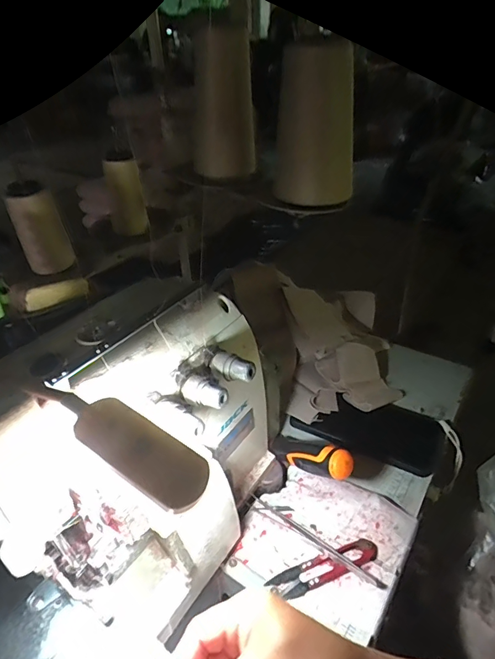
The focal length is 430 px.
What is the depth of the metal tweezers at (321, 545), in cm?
40.7
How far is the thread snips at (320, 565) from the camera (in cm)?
38.8
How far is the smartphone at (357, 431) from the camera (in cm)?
51.9
